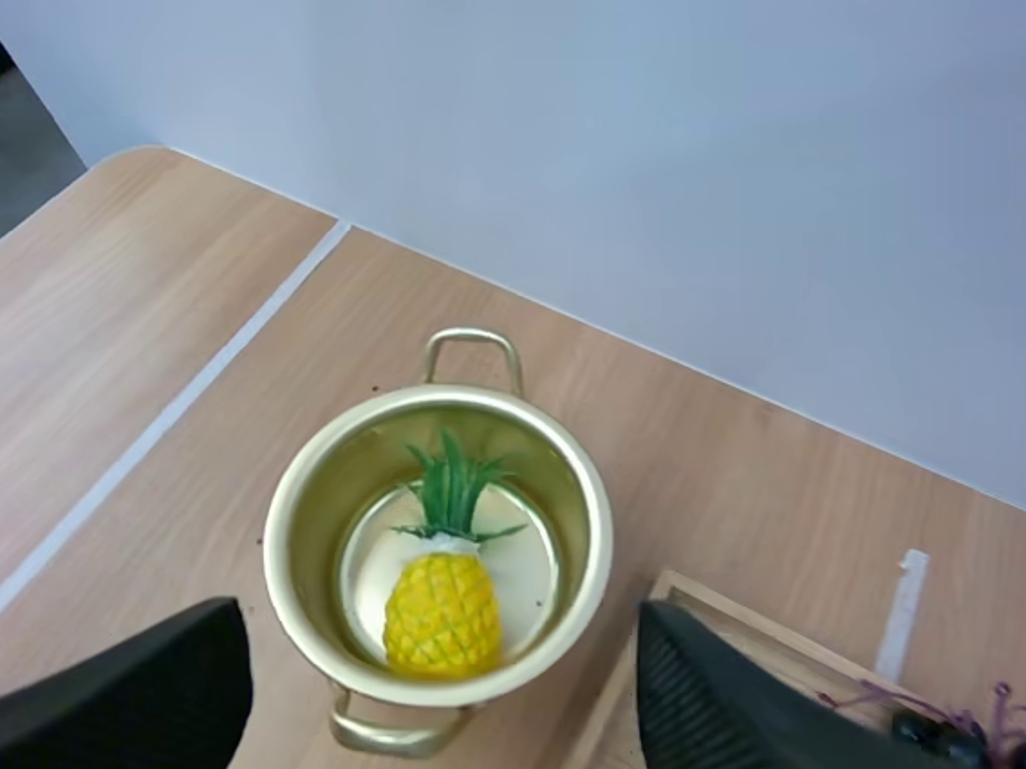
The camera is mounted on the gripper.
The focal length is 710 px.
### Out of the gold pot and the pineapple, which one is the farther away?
gold pot

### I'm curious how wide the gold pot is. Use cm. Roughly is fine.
16

